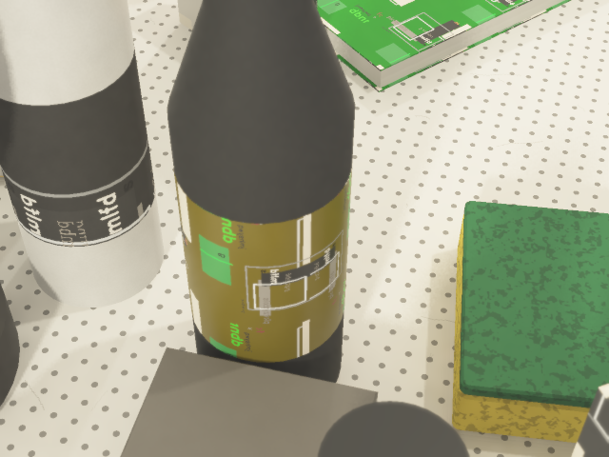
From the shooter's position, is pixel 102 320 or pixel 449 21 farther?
pixel 449 21

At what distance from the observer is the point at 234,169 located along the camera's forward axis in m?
0.299

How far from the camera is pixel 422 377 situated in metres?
0.414

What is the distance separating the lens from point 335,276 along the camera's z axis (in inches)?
13.98

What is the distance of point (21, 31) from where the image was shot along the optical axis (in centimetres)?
33.4

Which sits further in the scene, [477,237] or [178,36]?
[178,36]

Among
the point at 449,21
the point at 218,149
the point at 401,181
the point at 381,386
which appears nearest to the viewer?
the point at 218,149

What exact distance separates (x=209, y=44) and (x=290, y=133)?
35 mm

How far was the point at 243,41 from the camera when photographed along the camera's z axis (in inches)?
11.04

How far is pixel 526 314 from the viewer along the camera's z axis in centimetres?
39.6

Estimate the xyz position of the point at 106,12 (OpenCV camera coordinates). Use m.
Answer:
(-0.069, -0.074, 0.345)

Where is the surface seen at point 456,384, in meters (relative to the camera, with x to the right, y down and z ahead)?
(0.060, 0.061, 0.394)

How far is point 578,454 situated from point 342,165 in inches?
4.91

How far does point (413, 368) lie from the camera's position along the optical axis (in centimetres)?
41.7

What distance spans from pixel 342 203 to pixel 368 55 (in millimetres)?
223

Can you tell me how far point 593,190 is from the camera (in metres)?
0.489

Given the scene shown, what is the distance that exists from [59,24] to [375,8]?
26.7 centimetres

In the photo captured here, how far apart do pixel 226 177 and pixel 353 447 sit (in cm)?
12.6

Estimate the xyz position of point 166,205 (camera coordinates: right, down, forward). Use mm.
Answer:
(-67, -11, 481)

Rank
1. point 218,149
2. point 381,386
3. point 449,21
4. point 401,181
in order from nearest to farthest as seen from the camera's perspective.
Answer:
point 218,149, point 381,386, point 401,181, point 449,21

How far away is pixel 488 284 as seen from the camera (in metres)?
0.407

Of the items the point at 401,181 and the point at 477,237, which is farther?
the point at 401,181

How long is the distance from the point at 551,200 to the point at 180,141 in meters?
0.238
